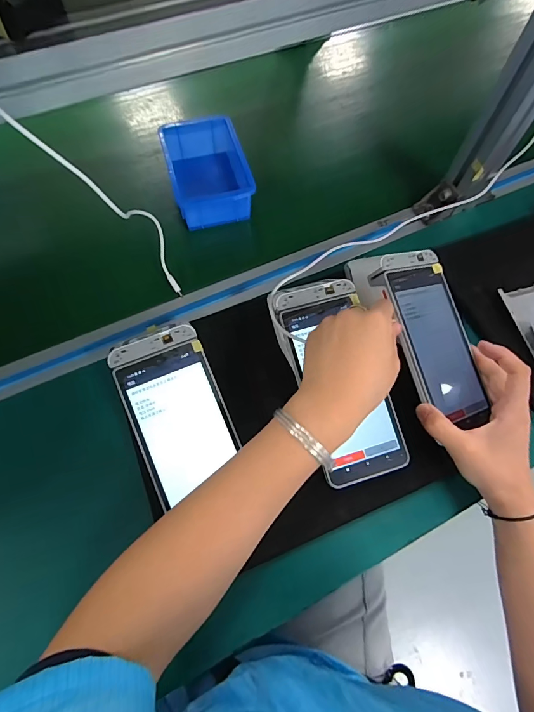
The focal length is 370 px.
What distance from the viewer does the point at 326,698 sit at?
9.27 inches

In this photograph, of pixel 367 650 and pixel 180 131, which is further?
pixel 180 131

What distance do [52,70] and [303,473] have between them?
57.7 centimetres

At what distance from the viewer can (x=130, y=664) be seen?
213mm

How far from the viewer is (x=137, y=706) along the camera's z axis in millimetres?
197

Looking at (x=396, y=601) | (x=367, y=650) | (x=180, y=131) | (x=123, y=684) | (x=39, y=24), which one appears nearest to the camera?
(x=123, y=684)

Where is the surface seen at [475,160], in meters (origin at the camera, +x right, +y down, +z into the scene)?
(0.242, -0.226, 0.433)

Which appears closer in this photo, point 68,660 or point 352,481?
point 68,660

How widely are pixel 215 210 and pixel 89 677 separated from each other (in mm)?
444

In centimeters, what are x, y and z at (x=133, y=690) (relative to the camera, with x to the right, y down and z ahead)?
(-7.2, 18.0, 20.2)

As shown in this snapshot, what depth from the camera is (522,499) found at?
1.003 ft

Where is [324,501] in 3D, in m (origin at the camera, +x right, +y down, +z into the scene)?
(0.051, 0.130, 0.335)

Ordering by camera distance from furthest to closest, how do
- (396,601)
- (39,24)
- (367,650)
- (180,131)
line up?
(396,601) → (180,131) → (367,650) → (39,24)

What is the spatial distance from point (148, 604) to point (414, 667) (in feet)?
3.329

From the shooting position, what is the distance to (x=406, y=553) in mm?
1020

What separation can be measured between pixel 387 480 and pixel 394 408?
2.67 inches

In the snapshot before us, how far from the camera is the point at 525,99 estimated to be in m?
0.366

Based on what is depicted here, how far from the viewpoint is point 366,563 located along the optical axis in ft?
1.107

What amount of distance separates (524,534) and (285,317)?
0.266 meters

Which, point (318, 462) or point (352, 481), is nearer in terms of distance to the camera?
point (318, 462)

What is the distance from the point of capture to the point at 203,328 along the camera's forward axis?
0.407m

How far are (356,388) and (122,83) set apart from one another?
54.3cm

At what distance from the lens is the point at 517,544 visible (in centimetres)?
30.5
